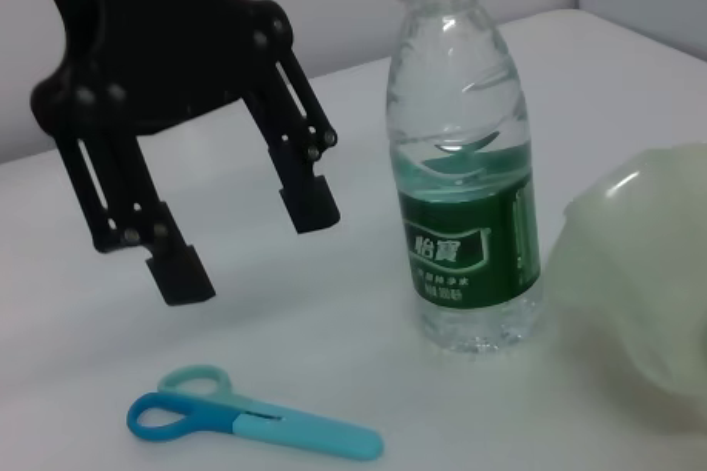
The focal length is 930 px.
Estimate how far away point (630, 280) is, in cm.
42.0
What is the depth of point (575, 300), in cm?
35.9
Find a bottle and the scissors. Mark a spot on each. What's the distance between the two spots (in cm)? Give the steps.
Bottle: pixel (456, 105), depth ≈ 36.5 cm
Scissors: pixel (219, 411), depth ≈ 41.0 cm
Offset across the image ≈ 16.0 cm
Depth offset = 41.0 - 36.5 = 4.5 cm
Straight-line distance = √(offset across the image² + depth offset²) = √(16.0² + 4.5²) = 16.6 cm
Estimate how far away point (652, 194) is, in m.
0.437
